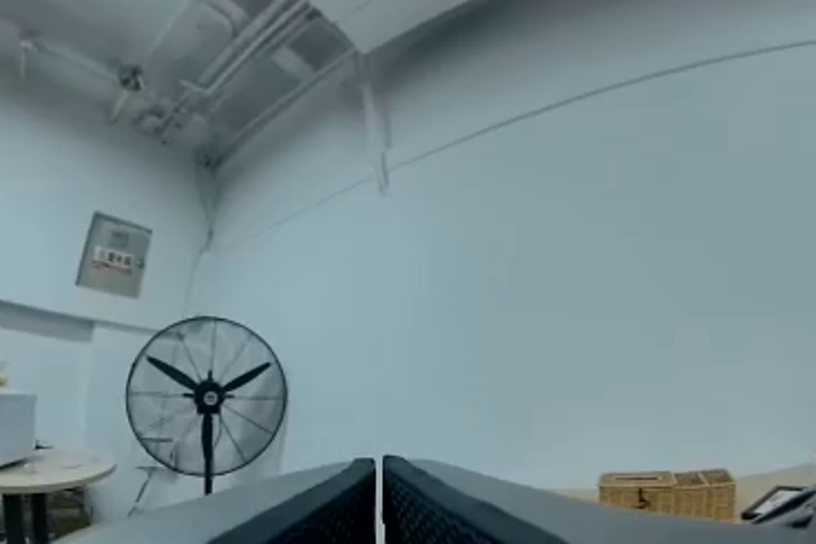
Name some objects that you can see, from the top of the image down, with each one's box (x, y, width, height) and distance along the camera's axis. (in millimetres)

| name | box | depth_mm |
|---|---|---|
| grey wall box | [77, 212, 76, 87] | 2008 |
| black standing fan | [126, 316, 161, 179] | 1415 |

